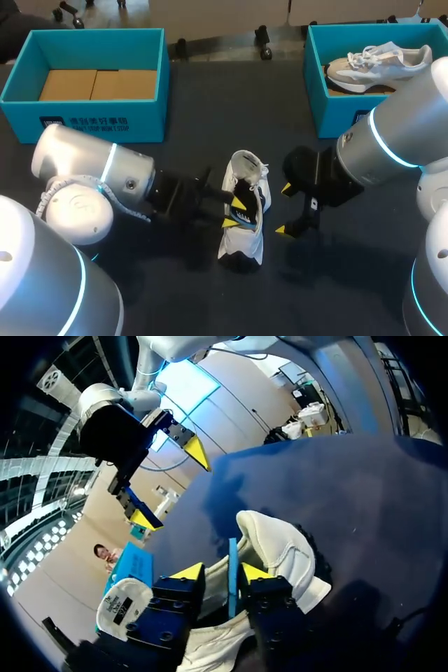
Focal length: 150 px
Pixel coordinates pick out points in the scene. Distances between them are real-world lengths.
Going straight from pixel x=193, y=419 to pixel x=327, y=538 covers 219.8 centimetres.
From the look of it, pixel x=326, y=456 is 23.1 centimetres from the camera.
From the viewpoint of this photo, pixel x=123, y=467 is 16.1 centimetres away.
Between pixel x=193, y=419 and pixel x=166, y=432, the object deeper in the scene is pixel x=193, y=419.
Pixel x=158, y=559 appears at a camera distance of 55.1 centimetres.
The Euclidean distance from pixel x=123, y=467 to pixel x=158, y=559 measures 49.4 centimetres.
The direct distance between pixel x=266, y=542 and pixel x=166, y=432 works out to 15.5 centimetres.
